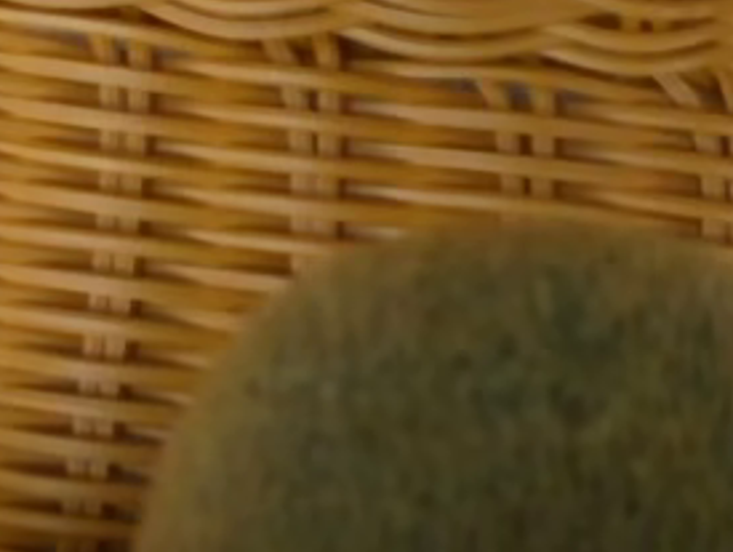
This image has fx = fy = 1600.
Query: Please tell me the depth of pixel column 67, row 174 as seen from the camera. Use centimeters.
Result: About 20 cm
Query: How far is pixel column 195, row 140 from me, looking through this camera in centimeters?
Result: About 20 cm
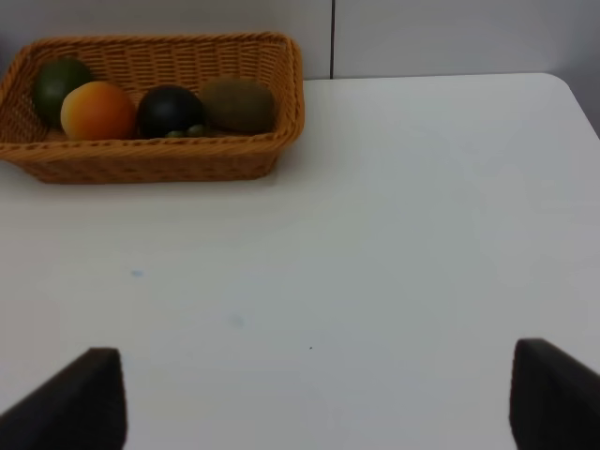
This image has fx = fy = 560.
Query: Please tell me the depth of the light basket seen at column 150, row 161 as seen from the camera. Use centimeters.
Result: About 51 cm
Query: How far is pixel column 545, row 425 from me, looking through this camera in centimeters?
Result: About 11 cm
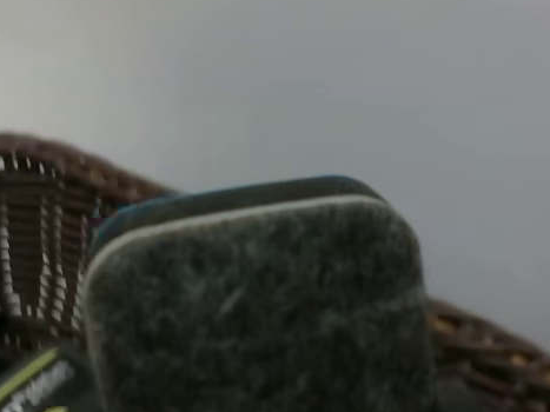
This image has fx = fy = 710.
Query: Please tell me the depth of pixel column 478, row 301 as seen from the camera. Use centimeters.
Result: About 31 cm
Query: How far is the dark eraser seen at column 256, row 356 from me, looking through this camera in centimeters?
Result: About 8 cm
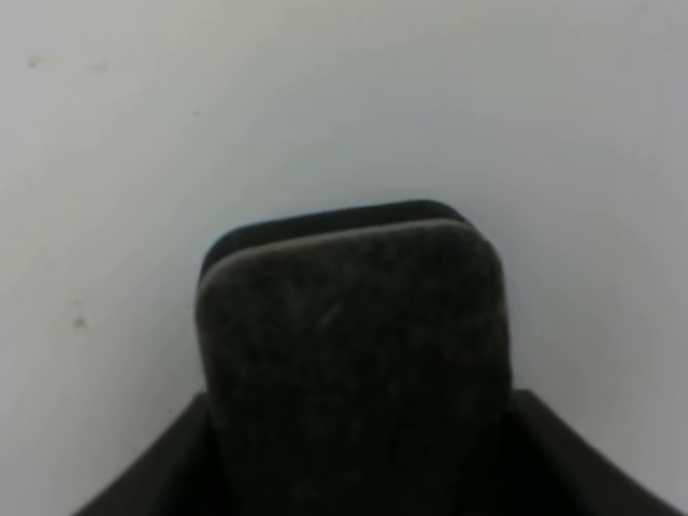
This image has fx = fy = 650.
Query: Please tell me the depth of pixel column 468, row 103 as seen from the camera. Use centimeters.
Result: About 11 cm
Query: How far is the dark eraser seen at column 350, row 366 from me, looking through this camera in centimeters?
Result: About 10 cm
